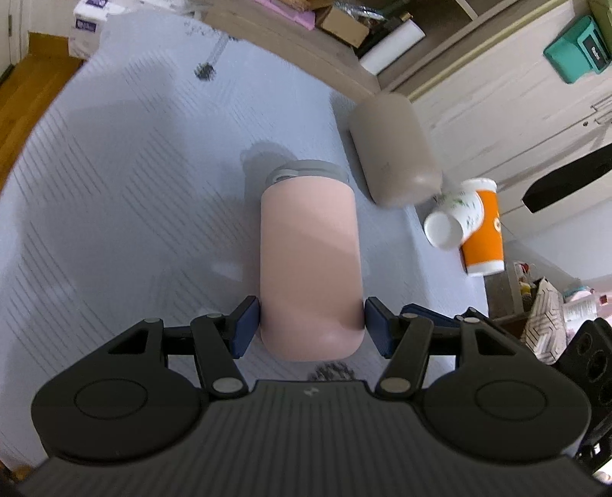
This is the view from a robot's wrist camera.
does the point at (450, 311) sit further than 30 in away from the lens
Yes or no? no
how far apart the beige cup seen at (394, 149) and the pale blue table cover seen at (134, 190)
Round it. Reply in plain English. It's about 9 in.
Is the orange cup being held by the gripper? No, the orange cup is off to the right, away from the gripper.
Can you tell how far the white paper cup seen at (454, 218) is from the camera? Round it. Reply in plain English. Roughly 12 in.
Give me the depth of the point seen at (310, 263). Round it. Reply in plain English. Somewhere near 6 in.
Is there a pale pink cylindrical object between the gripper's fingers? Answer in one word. Yes
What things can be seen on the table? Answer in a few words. A pink cylinder, a beige container, a white patterned cup and an orange cup.
